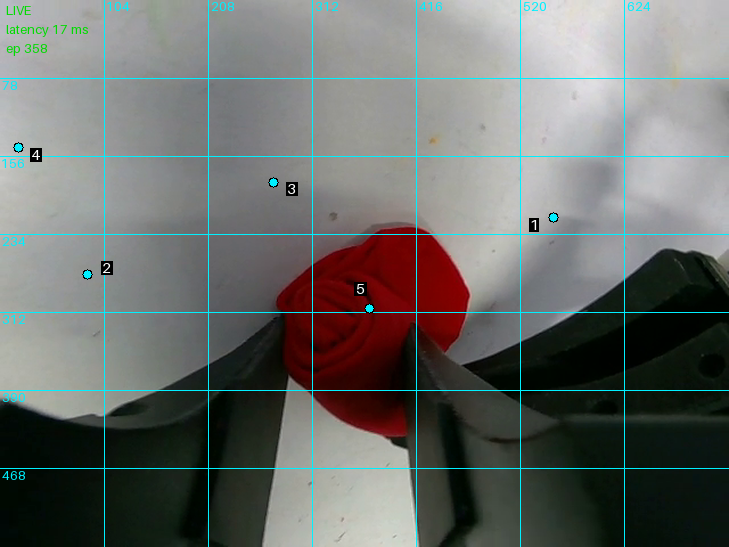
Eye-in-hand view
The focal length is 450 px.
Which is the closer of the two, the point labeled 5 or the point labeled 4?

The point labeled 4.

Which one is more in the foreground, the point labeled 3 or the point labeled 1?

The point labeled 3.

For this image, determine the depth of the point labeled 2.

113 millimetres.

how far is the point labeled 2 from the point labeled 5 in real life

77 millimetres.

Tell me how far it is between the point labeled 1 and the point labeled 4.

196 millimetres.

